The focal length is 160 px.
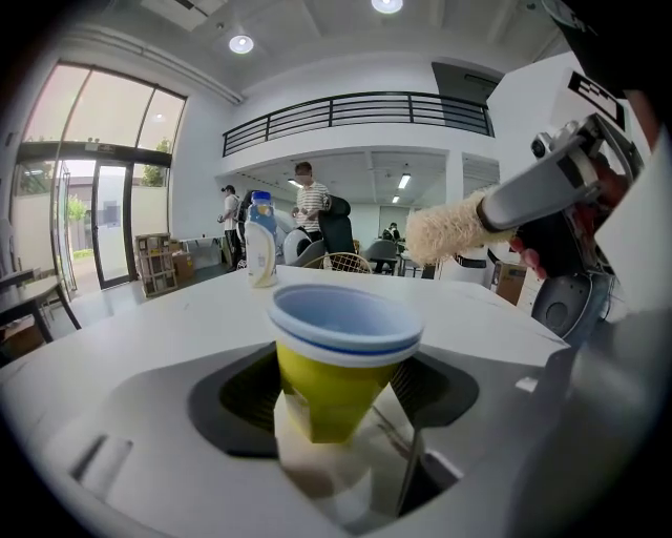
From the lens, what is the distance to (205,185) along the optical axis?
121.90 inches

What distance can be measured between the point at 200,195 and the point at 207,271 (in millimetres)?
1916

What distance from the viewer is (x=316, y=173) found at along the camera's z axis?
4126 millimetres

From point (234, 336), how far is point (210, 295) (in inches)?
5.90

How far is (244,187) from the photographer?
4.285 metres

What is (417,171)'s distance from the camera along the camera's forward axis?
11.000ft

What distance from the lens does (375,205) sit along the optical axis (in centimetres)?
535.2

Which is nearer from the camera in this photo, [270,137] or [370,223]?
[270,137]

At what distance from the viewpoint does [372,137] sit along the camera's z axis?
7.401 ft

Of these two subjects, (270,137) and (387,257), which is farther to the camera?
(270,137)

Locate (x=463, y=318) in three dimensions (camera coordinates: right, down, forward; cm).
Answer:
(20.5, 8.4, 20.6)

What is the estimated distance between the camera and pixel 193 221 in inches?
117.79

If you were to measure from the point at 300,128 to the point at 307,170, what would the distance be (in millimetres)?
1939

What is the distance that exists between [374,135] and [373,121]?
45.6cm

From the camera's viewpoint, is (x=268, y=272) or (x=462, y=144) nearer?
(x=268, y=272)

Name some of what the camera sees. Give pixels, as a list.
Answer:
- cup (341, 357)

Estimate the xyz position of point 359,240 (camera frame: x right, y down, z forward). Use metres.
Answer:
(0.931, -0.999, 5.870)

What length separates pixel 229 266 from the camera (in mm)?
3548
